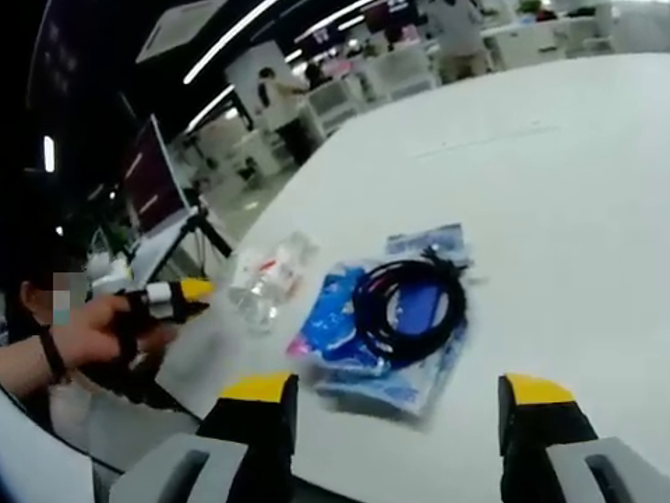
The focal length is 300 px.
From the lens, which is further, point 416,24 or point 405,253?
point 416,24

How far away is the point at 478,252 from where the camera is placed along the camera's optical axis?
0.302 m

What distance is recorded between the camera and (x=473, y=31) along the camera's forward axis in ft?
6.384

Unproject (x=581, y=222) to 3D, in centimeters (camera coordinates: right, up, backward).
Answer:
(26.7, 2.9, -23.8)

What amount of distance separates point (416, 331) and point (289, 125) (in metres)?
3.337

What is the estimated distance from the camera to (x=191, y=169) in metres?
4.622

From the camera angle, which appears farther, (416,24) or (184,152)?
(184,152)

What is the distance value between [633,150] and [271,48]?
516.7cm

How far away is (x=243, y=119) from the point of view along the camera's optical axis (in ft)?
14.512

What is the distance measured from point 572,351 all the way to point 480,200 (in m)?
0.250

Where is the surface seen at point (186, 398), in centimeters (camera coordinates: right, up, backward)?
(-25.3, -23.8, -39.5)

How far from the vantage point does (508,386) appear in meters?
0.083

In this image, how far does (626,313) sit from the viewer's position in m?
0.149

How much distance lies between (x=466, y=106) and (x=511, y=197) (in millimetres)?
471

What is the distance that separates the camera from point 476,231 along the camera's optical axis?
326 millimetres

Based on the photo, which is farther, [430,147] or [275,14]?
[275,14]

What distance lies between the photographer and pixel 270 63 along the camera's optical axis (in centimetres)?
408.6
